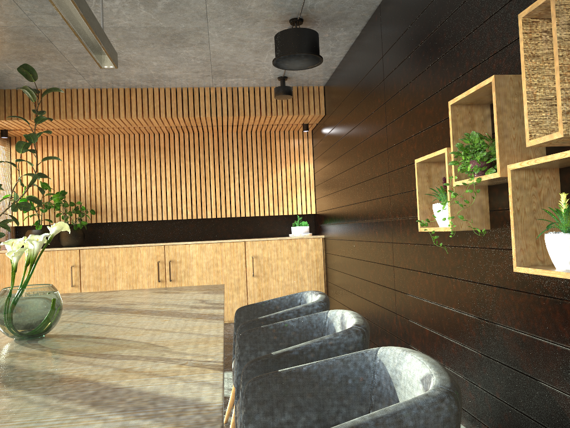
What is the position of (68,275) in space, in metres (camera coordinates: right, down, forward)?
(-3.21, 0.90, 7.31)

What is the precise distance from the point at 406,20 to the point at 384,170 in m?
1.36

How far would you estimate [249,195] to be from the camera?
27.8ft

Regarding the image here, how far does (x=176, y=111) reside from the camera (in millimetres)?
7117

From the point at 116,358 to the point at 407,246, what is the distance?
2937 millimetres

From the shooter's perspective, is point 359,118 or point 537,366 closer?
point 537,366

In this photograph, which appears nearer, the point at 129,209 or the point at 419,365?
the point at 419,365

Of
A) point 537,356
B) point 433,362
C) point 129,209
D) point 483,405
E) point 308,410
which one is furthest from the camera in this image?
point 129,209

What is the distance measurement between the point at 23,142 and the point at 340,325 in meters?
4.35

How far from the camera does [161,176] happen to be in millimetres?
8119

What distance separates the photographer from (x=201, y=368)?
1.67m

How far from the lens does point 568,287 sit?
226 cm

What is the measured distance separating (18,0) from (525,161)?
4351 millimetres

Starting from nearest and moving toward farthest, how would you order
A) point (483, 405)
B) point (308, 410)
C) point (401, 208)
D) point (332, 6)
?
point (308, 410) < point (483, 405) < point (401, 208) < point (332, 6)

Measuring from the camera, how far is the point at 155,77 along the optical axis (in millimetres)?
6600

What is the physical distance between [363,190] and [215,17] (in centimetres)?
237

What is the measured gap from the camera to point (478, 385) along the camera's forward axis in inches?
123

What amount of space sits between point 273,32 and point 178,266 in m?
3.82

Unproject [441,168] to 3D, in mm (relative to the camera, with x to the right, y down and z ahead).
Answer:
(1067, -310, 3375)

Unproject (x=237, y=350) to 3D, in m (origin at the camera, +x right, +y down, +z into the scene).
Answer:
(-0.26, 0.75, 2.74)

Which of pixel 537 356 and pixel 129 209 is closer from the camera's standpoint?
pixel 537 356

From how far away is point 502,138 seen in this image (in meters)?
2.35

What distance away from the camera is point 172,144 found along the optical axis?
816 cm
